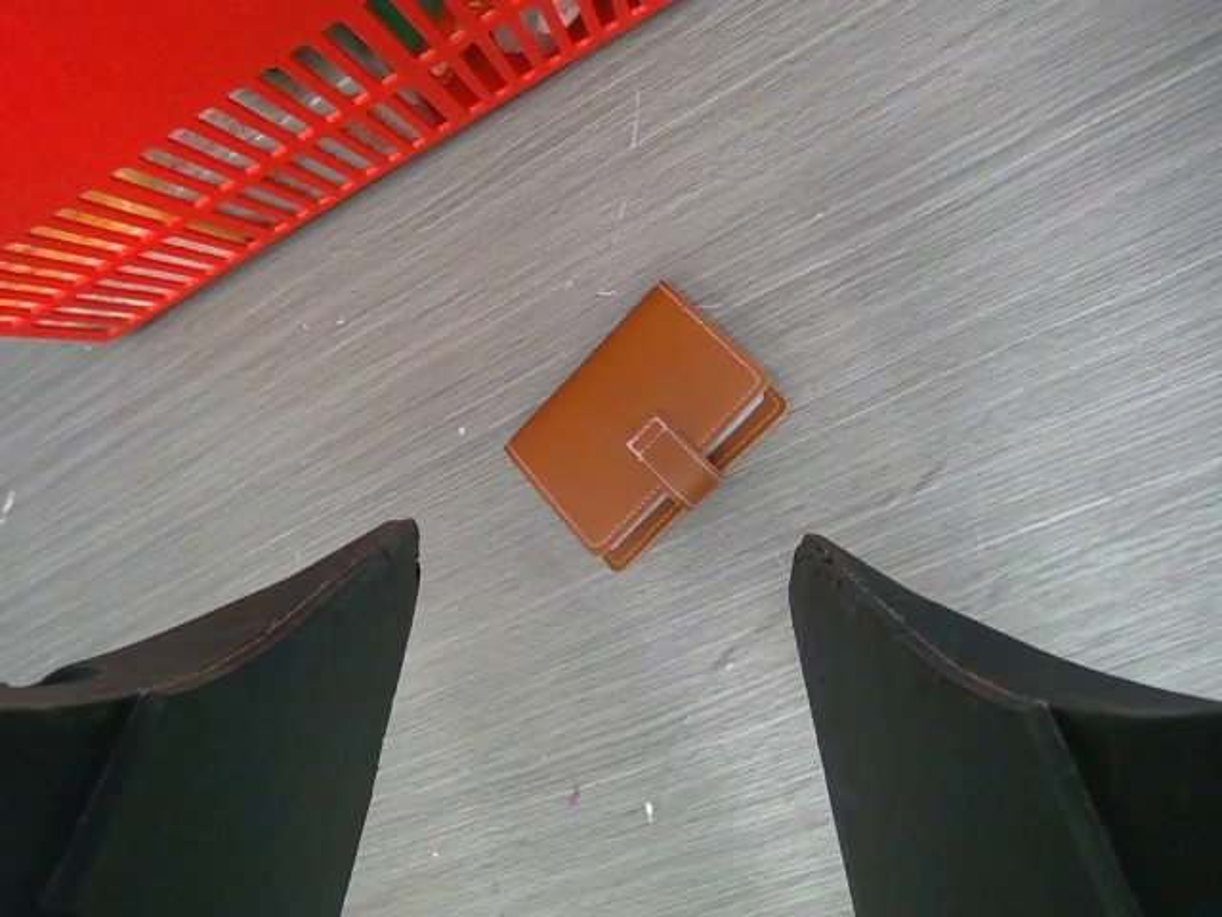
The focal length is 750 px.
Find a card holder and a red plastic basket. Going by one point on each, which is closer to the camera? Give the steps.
Card holder: at (634, 440), depth ≈ 31.3 cm
Red plastic basket: at (111, 119), depth ≈ 26.0 cm
Compare the depths: 26.0 < 31.3
Closer to the camera: red plastic basket
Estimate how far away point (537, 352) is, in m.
0.351
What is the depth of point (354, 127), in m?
0.326
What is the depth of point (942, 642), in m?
0.089
